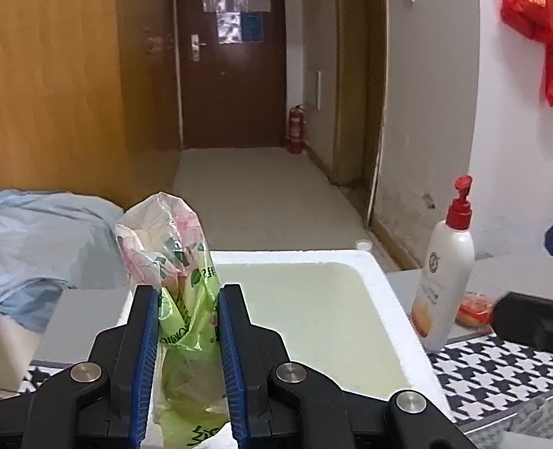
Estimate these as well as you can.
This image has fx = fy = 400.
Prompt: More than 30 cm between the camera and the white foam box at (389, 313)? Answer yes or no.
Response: No

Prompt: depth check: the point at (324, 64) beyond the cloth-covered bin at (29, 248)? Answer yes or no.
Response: Yes

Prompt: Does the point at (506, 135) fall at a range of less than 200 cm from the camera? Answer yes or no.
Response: Yes

